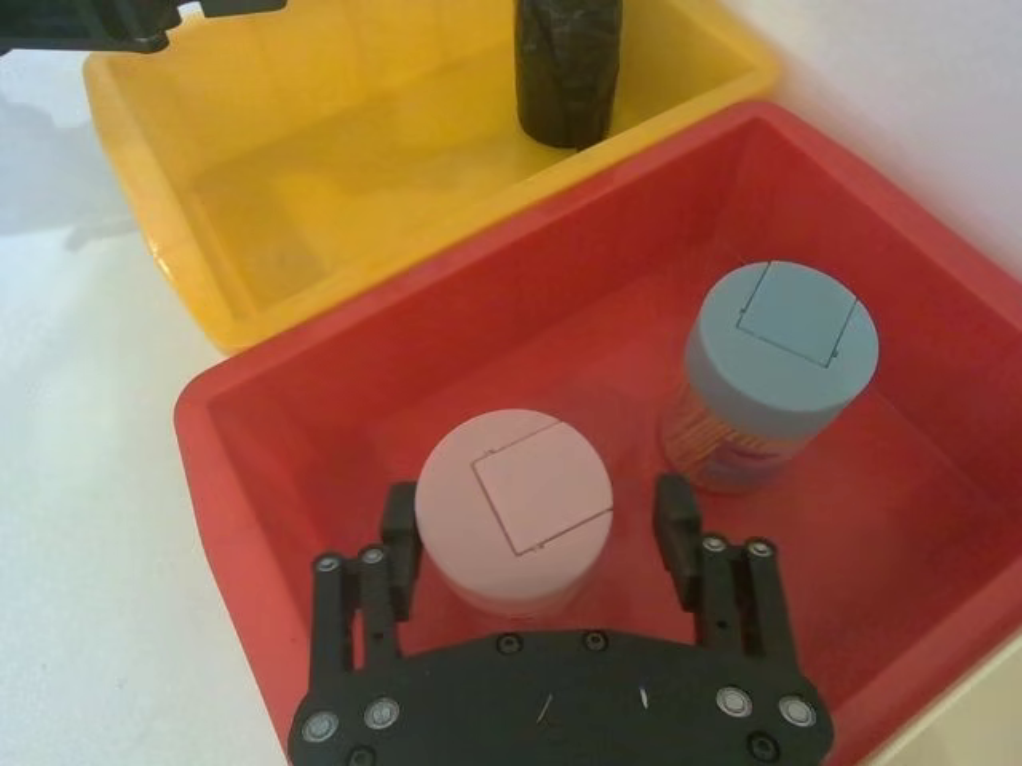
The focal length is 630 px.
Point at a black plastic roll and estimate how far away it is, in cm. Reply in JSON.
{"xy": [566, 39], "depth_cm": 25.7}
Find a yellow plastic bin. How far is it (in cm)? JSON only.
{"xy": [310, 147], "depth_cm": 32.1}
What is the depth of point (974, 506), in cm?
22.2
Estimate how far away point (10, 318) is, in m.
0.28
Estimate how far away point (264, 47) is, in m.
0.28
